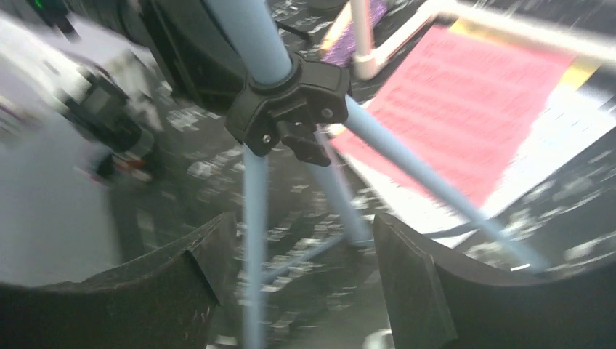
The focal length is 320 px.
Q1. How far is the point at (x=585, y=128) from where the picture was taken? No need to be exact.
A1. Along the camera's viewing axis, the point at (x=585, y=128) is 38 cm out.

Q2. Estimate how far from the lens the point at (x=328, y=137) is. No need to be exact.
A2. The photo places the point at (x=328, y=137) at a depth of 47 cm.

Q3. Distance of the point at (x=337, y=34) from the lens? No need to be exact.
A3. In camera coordinates, the point at (x=337, y=34) has a depth of 56 cm.

Q4. Along the viewing direction, how far away is the point at (x=299, y=275)? No need to be exact.
A4. Measured from the camera, the point at (x=299, y=275) is 38 cm away.

Q5. Along the viewing direction, how far away is the point at (x=418, y=137)? No need to be exact.
A5. The point at (x=418, y=137) has a depth from the camera of 43 cm.

